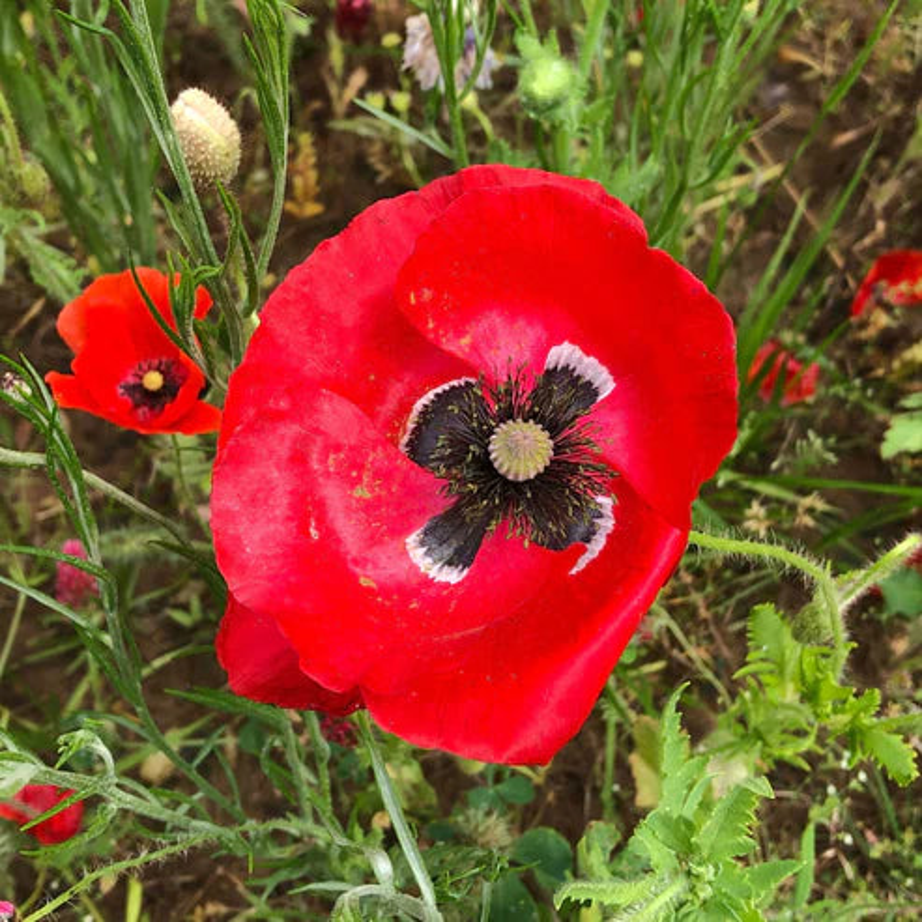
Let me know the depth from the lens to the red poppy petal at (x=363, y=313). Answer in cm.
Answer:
Estimated at 24.1 centimeters.
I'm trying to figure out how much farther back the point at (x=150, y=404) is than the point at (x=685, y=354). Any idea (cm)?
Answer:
Close to 7.8 centimeters.
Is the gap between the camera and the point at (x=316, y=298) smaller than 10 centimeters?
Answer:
No
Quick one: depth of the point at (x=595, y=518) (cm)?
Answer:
24.9 centimeters, roughly.
